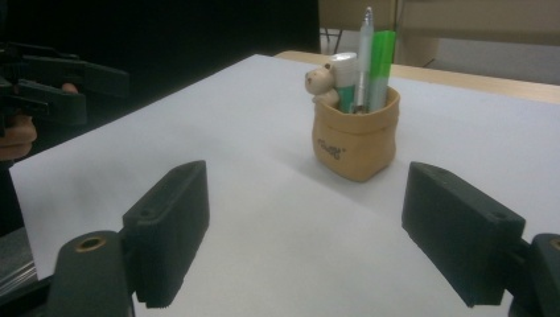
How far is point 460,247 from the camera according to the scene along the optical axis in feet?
0.238

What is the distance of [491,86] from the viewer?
1.402 ft

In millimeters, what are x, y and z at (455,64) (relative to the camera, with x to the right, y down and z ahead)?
(1279, -689, 2078)

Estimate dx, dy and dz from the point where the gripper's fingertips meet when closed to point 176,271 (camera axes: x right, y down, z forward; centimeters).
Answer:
(-3.4, 2.1, -4.2)

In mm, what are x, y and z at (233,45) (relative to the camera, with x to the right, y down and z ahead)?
(-164, -400, 1014)

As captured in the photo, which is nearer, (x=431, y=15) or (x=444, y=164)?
(x=444, y=164)

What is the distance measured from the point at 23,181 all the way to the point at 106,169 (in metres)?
0.120

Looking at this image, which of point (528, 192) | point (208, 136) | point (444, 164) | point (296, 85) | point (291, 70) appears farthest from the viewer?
point (291, 70)

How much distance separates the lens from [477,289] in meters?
0.068

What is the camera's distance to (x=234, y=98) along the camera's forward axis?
0.493 meters

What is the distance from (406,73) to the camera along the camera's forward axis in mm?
511

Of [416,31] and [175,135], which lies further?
[416,31]

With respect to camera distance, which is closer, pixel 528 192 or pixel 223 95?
pixel 528 192

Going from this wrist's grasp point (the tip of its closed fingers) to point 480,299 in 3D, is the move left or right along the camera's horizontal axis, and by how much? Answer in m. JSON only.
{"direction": "right", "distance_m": 0.039}

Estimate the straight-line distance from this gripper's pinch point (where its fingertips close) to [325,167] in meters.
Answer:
0.204

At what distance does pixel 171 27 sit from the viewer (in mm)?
836

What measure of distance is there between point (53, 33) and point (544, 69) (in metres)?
2.527

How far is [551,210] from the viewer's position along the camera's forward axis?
8.81 inches

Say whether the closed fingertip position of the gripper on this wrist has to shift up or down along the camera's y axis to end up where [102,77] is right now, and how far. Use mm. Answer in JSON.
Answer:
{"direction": "up", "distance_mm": 86}

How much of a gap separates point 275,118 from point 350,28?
5.669ft

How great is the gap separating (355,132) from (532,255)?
0.194 m

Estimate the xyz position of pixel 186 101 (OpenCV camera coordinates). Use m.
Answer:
(-0.168, -0.104, 0.520)

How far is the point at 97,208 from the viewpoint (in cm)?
32.0

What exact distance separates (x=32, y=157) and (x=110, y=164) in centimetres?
15.8

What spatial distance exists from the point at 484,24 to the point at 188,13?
1416 mm

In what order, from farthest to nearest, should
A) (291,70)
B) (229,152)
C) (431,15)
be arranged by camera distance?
(431,15) > (291,70) > (229,152)

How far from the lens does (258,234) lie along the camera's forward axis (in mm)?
254
